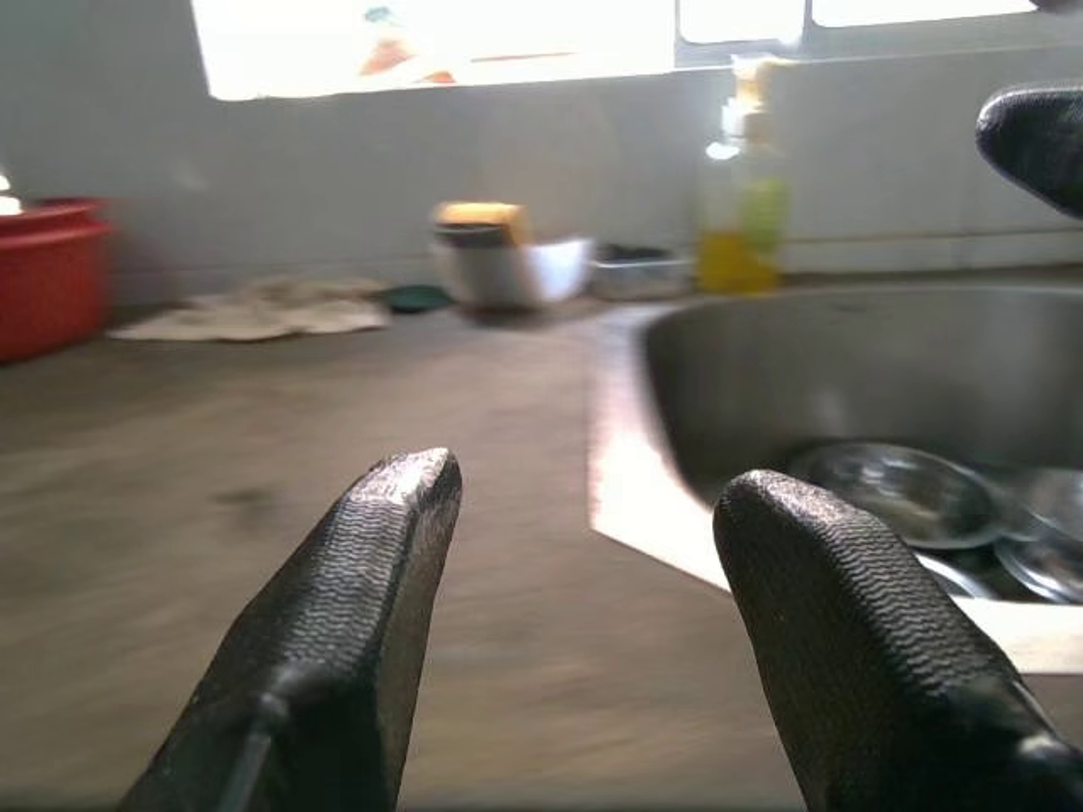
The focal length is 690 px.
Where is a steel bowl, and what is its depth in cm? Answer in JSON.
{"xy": [926, 498], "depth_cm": 60.8}
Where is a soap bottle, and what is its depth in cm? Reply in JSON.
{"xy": [742, 178], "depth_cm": 58.1}
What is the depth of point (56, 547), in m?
0.26
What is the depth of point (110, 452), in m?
0.35
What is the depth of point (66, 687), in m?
0.19
